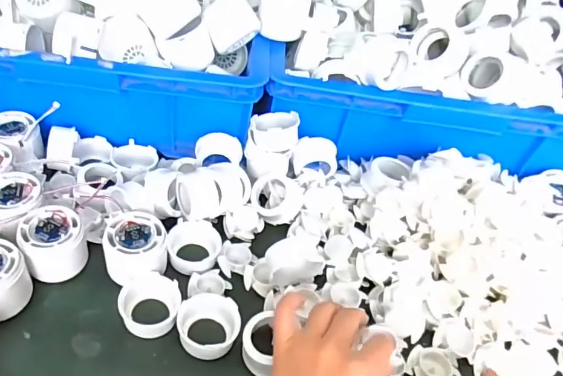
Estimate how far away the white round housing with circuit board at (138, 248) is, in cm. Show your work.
Edges: (125, 211), (124, 284)
Real size ≈ 7.0 cm
Size in pixels = √((125 − 124)² + (284 − 211)²) = 73 px
Focal length ≈ 450 px
Distance = focal length × real size / size in pixels = 450 × 7.0 / 73 = 43.2 cm
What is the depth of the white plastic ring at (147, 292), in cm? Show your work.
Edges: (150, 272), (150, 339)
Real size ≈ 6.1 cm
Size in pixels = 339 − 272 = 67 px
Distance = focal length × real size / size in pixels = 450 × 6.1 / 67 = 41.0 cm
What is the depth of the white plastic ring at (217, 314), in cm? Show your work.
Edges: (208, 293), (208, 360)
Real size ≈ 6.0 cm
Size in pixels = 360 − 293 = 67 px
Distance = focal length × real size / size in pixels = 450 × 6.0 / 67 = 40.3 cm
